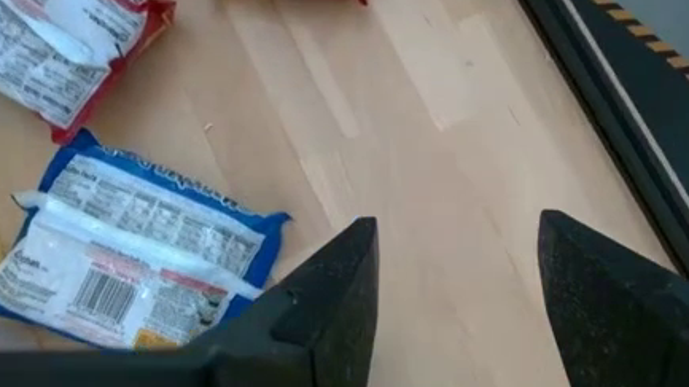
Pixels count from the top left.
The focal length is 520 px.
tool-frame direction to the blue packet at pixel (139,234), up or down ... down
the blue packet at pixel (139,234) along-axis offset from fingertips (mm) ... 157
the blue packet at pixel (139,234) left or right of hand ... left
